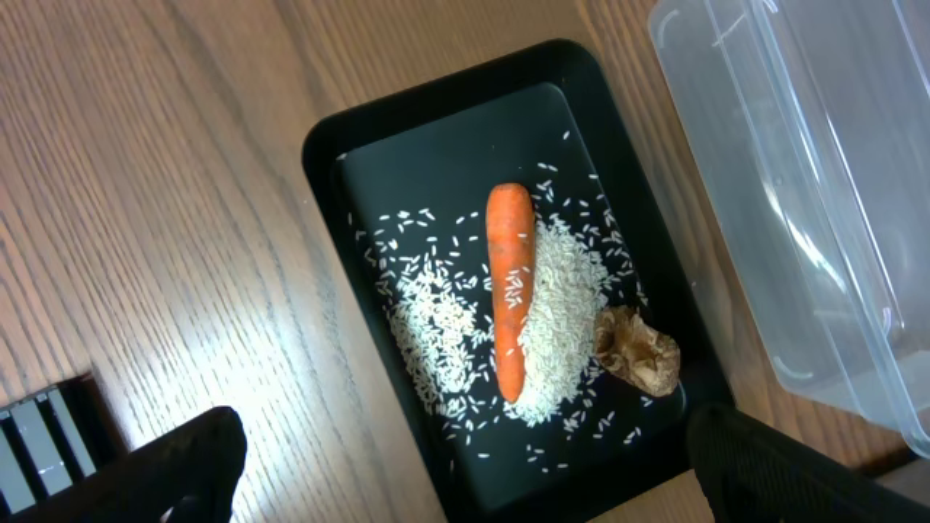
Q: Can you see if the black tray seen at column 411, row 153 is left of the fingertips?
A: yes
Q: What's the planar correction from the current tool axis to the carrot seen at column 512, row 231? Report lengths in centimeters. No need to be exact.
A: Move the gripper 3 centimeters to the right and 4 centimeters down.
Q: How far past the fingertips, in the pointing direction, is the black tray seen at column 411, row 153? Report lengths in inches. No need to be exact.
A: 9 inches more.
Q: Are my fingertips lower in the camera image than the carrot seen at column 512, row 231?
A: Yes.
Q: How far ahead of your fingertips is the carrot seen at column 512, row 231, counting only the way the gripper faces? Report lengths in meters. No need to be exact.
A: Approx. 0.20 meters.
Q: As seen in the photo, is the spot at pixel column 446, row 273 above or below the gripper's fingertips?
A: In the photo, the spot at pixel column 446, row 273 is above the gripper's fingertips.
